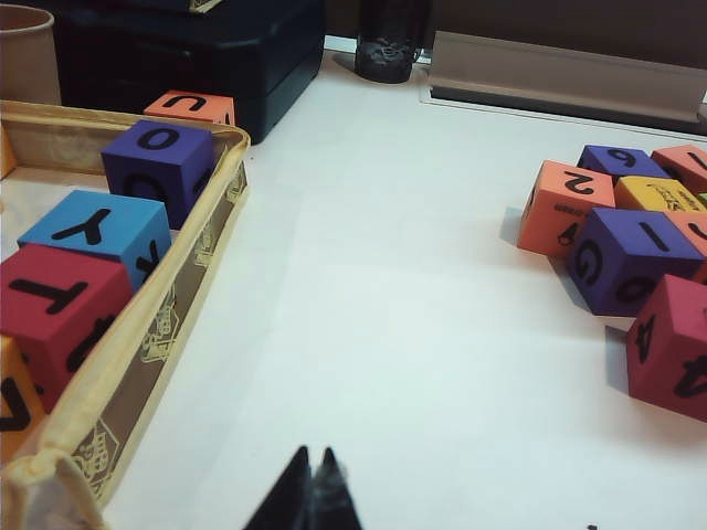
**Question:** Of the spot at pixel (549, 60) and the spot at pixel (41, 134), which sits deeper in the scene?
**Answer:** The spot at pixel (549, 60)

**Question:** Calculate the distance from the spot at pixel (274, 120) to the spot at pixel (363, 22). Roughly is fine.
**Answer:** 0.22 metres

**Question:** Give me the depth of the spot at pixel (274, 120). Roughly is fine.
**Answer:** 0.48 metres

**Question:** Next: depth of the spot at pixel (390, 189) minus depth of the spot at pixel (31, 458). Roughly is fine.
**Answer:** 0.27 metres

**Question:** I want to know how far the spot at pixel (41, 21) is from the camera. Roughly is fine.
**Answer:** 0.38 metres

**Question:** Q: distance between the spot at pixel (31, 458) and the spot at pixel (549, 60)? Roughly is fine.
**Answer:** 0.68 metres

